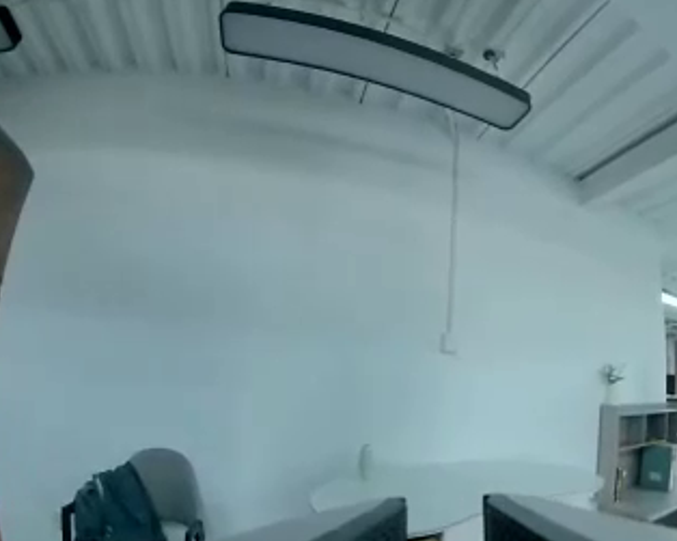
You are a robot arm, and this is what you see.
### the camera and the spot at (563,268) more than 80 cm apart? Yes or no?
yes

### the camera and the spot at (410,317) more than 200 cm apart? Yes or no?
no

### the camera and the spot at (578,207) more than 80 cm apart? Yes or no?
yes

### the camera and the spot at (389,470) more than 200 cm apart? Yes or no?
no

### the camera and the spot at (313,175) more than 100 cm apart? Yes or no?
yes

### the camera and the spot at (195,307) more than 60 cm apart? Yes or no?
yes

